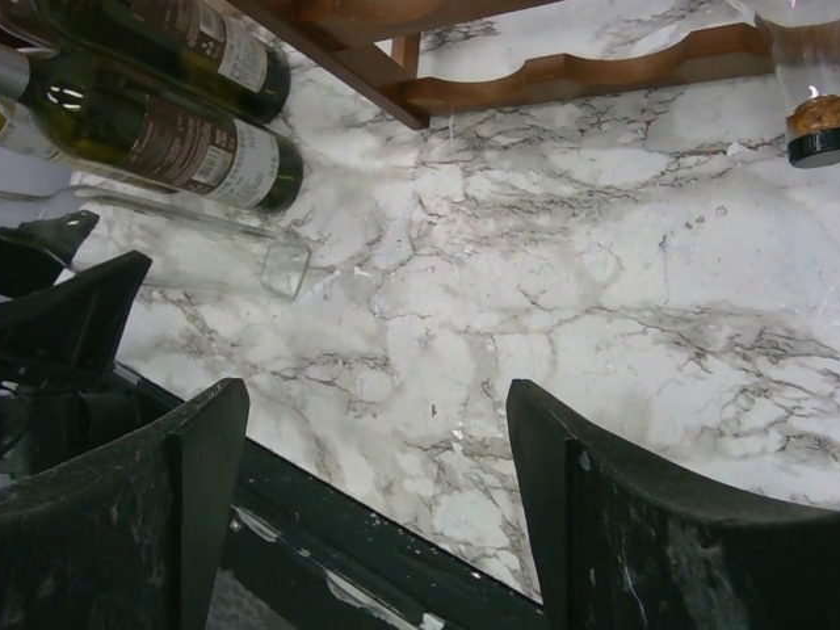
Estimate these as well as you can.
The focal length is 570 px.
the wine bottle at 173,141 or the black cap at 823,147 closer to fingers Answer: the black cap
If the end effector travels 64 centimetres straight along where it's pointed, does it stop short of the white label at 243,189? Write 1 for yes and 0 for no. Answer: 0
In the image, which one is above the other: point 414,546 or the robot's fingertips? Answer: the robot's fingertips
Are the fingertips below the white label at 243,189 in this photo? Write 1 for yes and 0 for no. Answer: 1
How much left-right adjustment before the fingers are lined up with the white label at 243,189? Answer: left: 12.2 centimetres
